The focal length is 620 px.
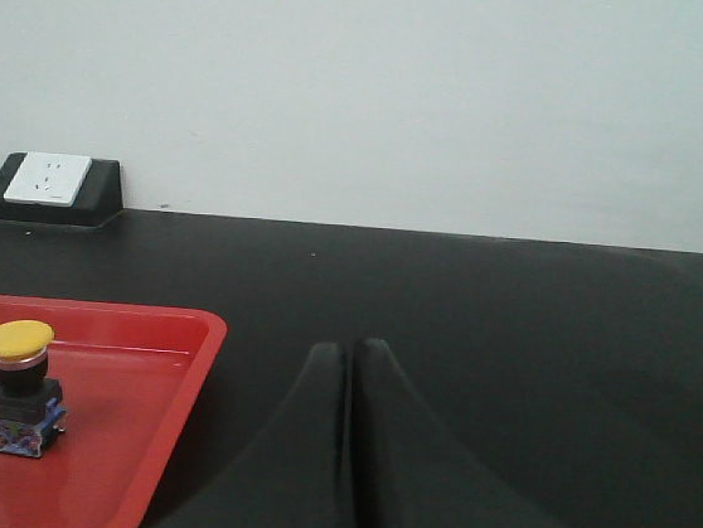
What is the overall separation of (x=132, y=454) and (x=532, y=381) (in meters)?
0.307

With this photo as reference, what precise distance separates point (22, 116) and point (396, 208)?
52.1cm

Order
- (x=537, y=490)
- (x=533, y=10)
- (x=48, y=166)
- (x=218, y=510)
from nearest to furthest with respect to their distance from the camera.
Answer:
1. (x=218, y=510)
2. (x=537, y=490)
3. (x=533, y=10)
4. (x=48, y=166)

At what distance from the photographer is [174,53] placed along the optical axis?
0.799m

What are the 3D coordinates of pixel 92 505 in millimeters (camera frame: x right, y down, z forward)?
(-144, 134, 358)

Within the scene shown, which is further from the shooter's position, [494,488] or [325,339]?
[325,339]

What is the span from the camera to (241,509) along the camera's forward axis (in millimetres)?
68

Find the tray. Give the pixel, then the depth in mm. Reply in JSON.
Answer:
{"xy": [187, 378], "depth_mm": 428}

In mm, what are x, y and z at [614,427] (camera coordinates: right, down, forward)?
(190, 118, 464)

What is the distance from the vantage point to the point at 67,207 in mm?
783

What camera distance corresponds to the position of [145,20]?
2.574 feet

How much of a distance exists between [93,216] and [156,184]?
0.349ft

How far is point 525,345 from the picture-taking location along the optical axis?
1.882 ft

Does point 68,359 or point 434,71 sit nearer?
point 68,359

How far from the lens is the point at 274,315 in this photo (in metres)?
0.594

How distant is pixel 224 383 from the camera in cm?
47.8

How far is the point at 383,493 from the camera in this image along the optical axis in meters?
0.075

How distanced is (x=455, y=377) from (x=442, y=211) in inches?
15.45
